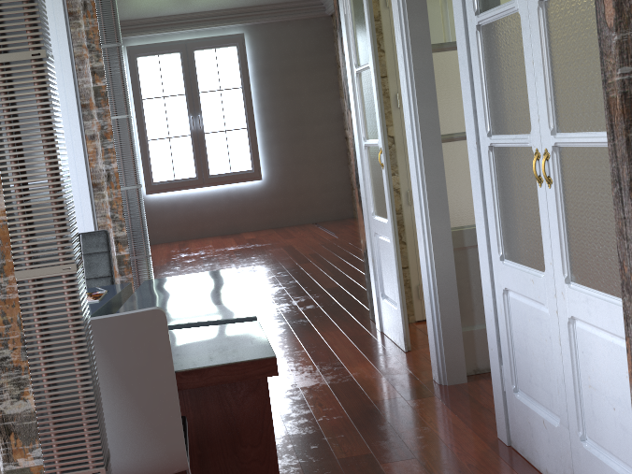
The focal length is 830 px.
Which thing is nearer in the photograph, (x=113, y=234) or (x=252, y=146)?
(x=113, y=234)

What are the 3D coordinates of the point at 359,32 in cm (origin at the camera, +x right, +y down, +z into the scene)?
(25, -117, 471)

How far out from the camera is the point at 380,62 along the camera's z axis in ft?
16.7

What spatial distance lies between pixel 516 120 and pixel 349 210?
8772 mm

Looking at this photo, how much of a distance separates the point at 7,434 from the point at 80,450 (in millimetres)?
144

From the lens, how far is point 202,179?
11032mm

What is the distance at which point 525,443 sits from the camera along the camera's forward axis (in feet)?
10.1

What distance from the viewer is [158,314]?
1.93 metres

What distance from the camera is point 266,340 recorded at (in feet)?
8.41

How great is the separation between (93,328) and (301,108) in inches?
378

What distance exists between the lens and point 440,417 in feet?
11.9

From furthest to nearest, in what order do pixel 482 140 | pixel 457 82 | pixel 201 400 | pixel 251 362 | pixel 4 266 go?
pixel 457 82
pixel 482 140
pixel 201 400
pixel 251 362
pixel 4 266

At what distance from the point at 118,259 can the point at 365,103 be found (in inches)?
66.2

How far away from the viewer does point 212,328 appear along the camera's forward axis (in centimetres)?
281

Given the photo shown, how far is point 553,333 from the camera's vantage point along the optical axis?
271 centimetres

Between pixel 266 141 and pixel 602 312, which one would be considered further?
pixel 266 141

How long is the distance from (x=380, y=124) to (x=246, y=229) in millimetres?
6982

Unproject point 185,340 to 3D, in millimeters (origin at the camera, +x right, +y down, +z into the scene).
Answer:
(-423, 336, 2676)

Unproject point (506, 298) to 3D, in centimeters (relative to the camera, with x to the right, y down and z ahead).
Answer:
(69, 22, 310)

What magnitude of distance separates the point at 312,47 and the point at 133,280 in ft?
23.7

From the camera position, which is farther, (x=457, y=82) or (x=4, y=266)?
(x=457, y=82)

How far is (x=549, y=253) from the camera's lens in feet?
8.72

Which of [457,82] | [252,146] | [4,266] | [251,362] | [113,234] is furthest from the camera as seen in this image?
[252,146]
